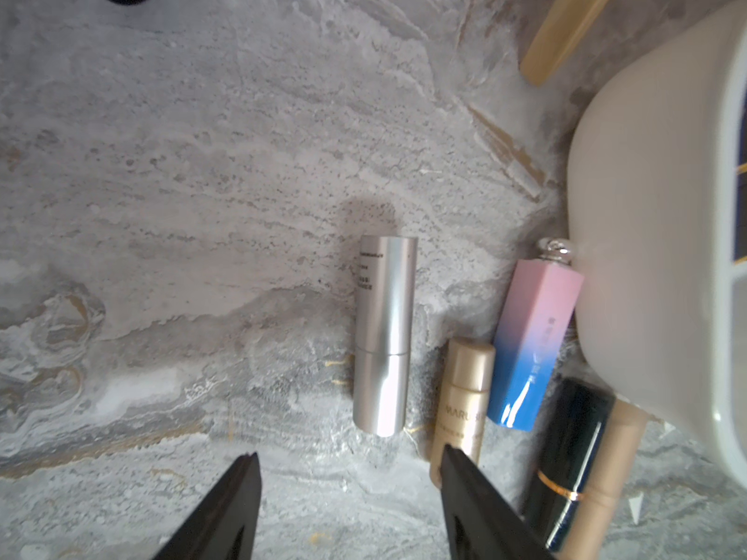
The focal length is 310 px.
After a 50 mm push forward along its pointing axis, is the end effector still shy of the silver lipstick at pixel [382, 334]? No
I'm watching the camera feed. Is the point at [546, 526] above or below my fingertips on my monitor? Below
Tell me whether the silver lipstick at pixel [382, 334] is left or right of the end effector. right
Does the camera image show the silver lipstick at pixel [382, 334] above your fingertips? Yes
